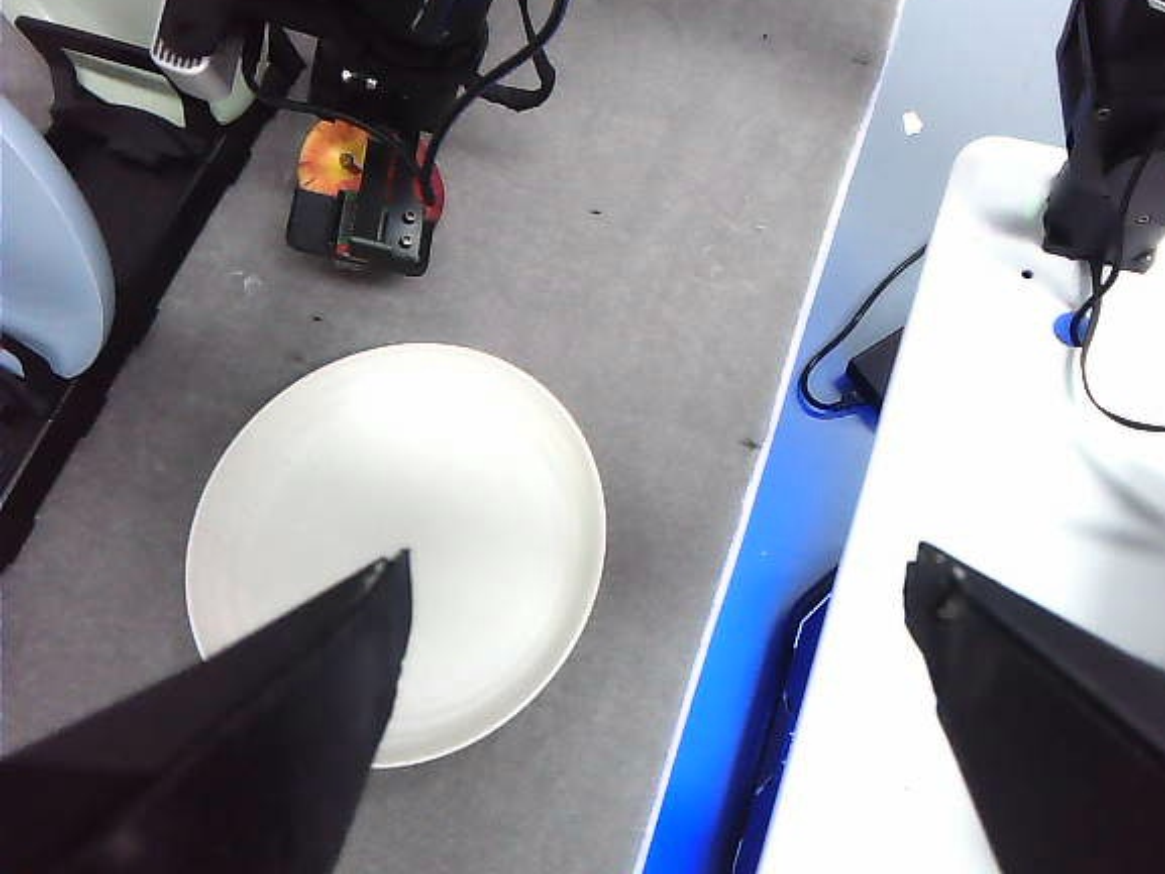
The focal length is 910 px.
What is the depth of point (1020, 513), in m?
0.439
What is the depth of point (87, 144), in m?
0.535
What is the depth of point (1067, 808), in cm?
9.2
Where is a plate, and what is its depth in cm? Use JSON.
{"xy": [425, 449], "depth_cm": 47.0}
